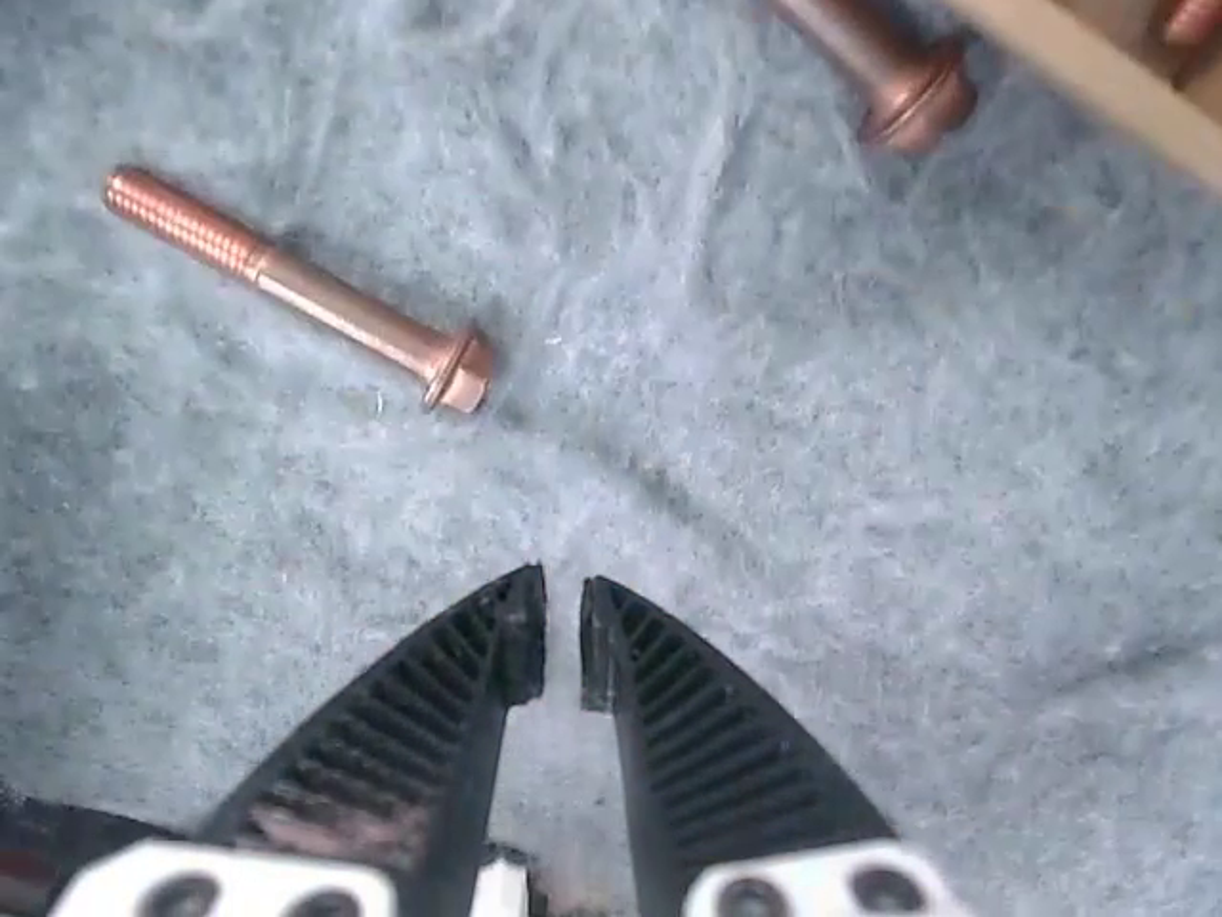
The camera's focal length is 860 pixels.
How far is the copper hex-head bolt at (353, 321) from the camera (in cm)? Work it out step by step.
Real span ~ 7.9 cm
Edges: (106, 203), (487, 385)
Span in the image = sqrt((487 - 106)**2 + (385 - 203)**2) = 422 px
Distance = focal length * real span / span in the image = 860 * 7.9 / 422 = 16.1 cm
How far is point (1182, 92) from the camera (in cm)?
13.5
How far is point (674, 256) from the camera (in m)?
0.167
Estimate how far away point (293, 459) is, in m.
0.196
